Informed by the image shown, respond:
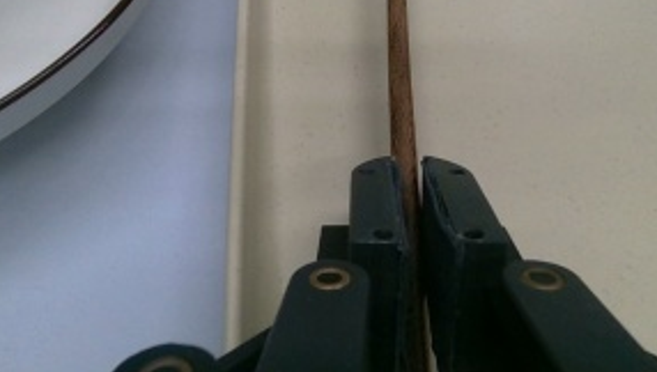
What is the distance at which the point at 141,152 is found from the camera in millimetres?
123

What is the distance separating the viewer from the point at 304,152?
0.401ft

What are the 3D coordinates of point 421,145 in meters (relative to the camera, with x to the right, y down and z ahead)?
(0.023, -0.010, 0.123)

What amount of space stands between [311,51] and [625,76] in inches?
3.62

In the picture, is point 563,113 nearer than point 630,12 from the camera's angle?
Yes

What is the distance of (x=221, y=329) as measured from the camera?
105mm

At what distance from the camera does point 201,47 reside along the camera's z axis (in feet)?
0.462

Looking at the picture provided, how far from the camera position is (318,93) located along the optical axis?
13.1cm

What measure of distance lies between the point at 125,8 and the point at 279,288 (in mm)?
67

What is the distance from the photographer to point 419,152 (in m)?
0.115

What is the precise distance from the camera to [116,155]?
0.402ft

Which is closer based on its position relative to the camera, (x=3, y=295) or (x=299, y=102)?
(x=3, y=295)

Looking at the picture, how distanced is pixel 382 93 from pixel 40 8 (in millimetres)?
95

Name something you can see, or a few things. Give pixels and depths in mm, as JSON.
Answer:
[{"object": "tray", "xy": [614, 70], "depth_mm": 141}]

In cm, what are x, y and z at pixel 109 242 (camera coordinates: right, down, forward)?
(-4.8, 1.2, 11.3)

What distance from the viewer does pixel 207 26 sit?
14.5cm

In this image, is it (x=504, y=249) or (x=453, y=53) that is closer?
(x=504, y=249)

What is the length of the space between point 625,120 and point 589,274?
0.049 meters
